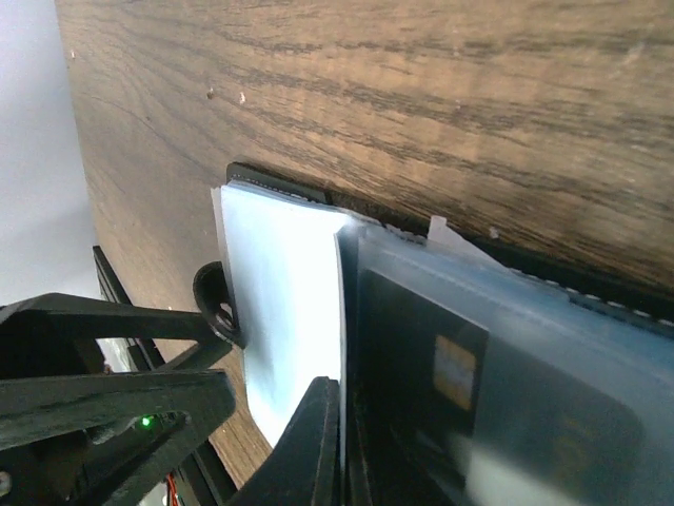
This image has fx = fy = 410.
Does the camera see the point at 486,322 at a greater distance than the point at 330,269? no
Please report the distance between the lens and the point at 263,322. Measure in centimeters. ~14.4 centimetres
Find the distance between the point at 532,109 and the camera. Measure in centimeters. ~6.3 centimetres
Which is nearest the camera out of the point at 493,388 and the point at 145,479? the point at 493,388
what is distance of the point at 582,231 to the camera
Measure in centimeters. ~6.0 centimetres
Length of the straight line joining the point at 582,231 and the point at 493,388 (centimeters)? ~3.0 centimetres
